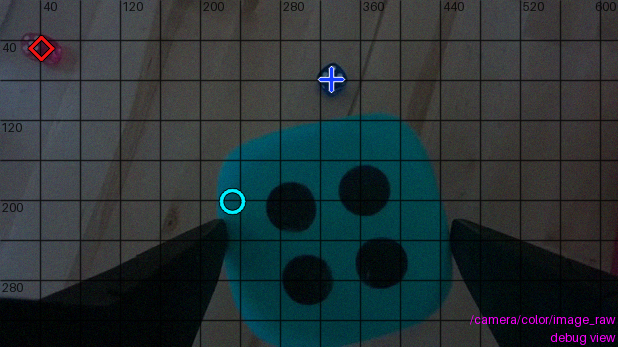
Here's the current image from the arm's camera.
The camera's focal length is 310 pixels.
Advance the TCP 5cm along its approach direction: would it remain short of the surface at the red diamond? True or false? True.
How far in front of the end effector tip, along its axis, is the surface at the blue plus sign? Roughly 9.2cm.
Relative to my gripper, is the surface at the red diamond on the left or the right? Left.
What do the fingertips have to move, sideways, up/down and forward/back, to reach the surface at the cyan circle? Left 3.8cm / up 0.9cm / forward 0.4cm.
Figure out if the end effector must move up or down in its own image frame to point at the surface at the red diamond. Up.
